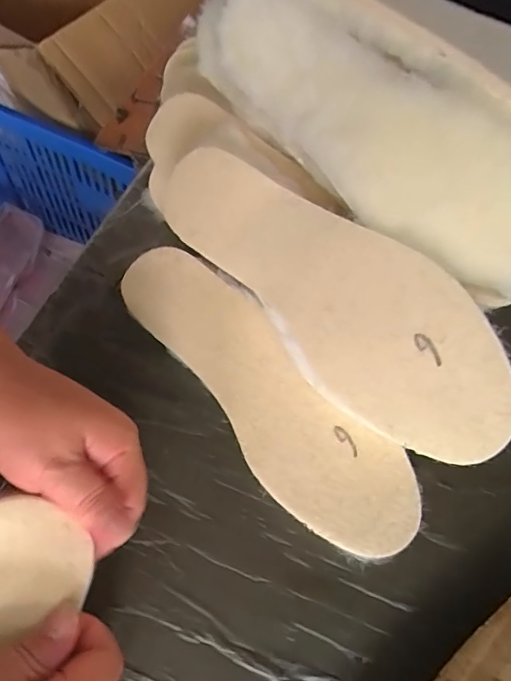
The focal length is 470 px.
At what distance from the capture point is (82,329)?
370mm

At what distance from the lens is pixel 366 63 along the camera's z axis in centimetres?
30.8

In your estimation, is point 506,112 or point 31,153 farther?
point 31,153

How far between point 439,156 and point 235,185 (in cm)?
12.7

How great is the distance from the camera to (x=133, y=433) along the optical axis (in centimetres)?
25.5

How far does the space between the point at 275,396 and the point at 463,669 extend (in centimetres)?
18.7

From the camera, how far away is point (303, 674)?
0.261 m

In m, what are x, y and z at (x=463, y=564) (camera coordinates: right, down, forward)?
(0.135, 0.146, 0.298)

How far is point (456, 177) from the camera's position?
277mm

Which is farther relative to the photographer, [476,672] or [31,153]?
[31,153]

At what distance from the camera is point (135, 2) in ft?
2.441

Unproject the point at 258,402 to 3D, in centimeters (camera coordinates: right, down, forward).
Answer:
(0.2, 4.4, 32.6)

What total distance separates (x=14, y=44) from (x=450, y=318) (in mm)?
752

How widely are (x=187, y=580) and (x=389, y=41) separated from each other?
0.359m

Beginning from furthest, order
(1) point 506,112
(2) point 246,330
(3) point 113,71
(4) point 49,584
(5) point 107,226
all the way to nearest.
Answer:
(3) point 113,71 → (5) point 107,226 → (2) point 246,330 → (1) point 506,112 → (4) point 49,584

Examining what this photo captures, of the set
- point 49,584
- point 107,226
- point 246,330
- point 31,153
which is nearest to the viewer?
point 49,584

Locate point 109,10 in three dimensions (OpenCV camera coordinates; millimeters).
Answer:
(-207, -464, 708)

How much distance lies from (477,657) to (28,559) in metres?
0.235

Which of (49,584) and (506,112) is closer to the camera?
(49,584)

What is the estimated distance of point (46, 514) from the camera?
0.736 feet

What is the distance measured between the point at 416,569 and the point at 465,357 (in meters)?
0.139

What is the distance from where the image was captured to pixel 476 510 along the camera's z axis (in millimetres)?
317

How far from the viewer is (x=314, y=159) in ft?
1.057
